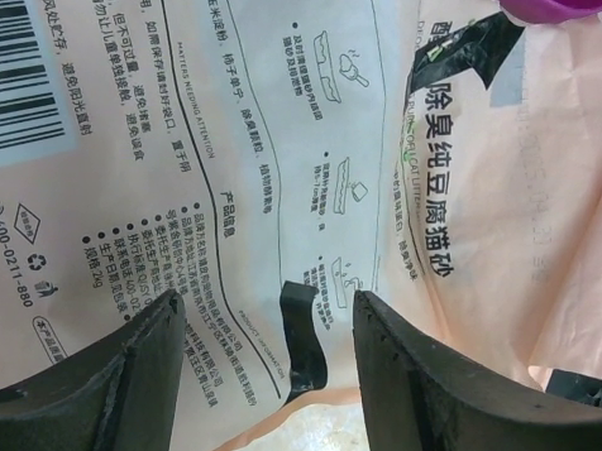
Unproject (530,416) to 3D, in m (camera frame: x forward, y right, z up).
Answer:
(0.060, 0.027, -0.023)

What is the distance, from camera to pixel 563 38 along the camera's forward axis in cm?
23.1

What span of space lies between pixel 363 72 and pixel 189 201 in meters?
0.078

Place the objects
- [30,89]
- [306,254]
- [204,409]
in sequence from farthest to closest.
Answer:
1. [306,254]
2. [204,409]
3. [30,89]

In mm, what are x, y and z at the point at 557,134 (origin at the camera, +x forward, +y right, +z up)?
(230, 115, 41)

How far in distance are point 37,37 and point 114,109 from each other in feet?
0.088

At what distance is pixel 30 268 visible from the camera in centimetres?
13.5

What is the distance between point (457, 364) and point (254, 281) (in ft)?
0.329

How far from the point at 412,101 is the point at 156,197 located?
13.1cm

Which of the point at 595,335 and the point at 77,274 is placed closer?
the point at 77,274

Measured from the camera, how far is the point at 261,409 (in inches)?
6.96

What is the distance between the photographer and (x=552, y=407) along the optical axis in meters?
0.067

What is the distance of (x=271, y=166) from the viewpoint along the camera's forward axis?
0.166m

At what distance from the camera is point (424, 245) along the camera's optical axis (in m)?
0.237

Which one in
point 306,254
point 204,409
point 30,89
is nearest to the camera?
point 30,89

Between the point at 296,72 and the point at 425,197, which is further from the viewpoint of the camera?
the point at 425,197

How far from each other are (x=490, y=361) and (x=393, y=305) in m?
0.049

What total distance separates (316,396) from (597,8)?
0.206 m

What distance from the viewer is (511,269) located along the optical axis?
0.754 feet

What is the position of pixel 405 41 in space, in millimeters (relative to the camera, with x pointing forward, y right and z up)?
(185, 38, 68)

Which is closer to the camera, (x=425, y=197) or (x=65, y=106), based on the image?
(x=65, y=106)

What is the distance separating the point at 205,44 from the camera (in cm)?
15.2

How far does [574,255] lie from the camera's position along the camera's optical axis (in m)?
0.219
